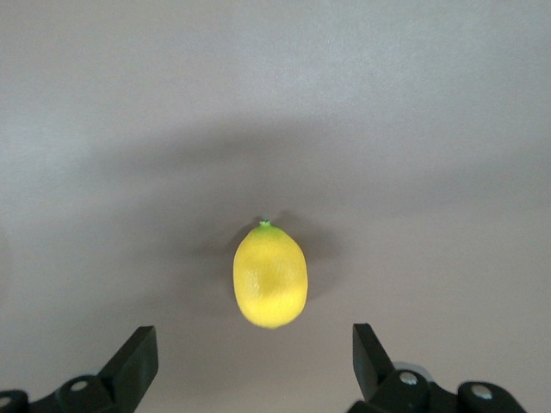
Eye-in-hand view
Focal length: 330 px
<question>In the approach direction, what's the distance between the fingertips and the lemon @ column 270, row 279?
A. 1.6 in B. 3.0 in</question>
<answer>B. 3.0 in</answer>
